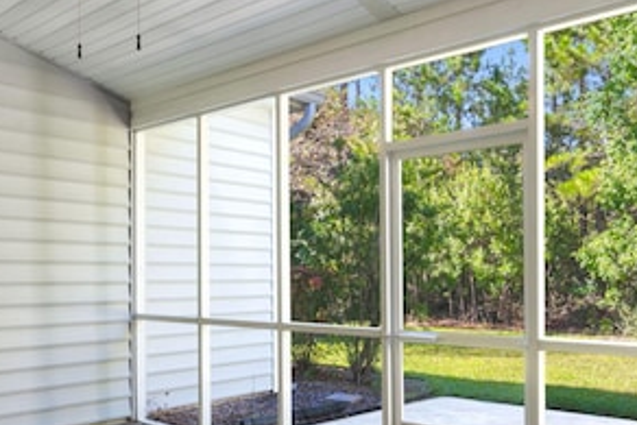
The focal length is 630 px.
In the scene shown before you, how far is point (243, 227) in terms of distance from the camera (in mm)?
6685

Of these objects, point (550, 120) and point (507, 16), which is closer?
point (507, 16)

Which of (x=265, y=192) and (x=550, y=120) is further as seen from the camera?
(x=265, y=192)

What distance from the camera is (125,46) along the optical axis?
5.09 meters

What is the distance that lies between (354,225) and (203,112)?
1.61 meters

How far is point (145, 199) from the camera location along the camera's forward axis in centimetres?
608

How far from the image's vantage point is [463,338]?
362 cm

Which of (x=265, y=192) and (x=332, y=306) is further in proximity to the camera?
(x=265, y=192)

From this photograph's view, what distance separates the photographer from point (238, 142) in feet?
22.1

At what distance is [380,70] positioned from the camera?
13.4 ft

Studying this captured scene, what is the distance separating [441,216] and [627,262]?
7.60 feet

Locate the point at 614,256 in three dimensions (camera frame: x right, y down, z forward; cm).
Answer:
(250, 37, 508)

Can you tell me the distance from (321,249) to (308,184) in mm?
663

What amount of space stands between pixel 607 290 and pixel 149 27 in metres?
4.03

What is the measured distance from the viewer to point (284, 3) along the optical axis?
162 inches

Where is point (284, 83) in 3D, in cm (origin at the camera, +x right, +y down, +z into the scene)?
(-22, -91, 470)

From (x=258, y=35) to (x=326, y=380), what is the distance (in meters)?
3.04

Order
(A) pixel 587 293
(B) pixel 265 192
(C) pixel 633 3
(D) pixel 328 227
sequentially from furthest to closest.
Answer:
(B) pixel 265 192, (D) pixel 328 227, (A) pixel 587 293, (C) pixel 633 3

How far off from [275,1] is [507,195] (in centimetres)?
189

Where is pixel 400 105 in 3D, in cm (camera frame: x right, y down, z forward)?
(54, -67, 404)

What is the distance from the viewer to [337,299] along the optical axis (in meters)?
4.87

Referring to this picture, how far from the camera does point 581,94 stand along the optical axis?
5.56 metres

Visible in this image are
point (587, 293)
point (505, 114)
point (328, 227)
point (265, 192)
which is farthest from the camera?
point (265, 192)
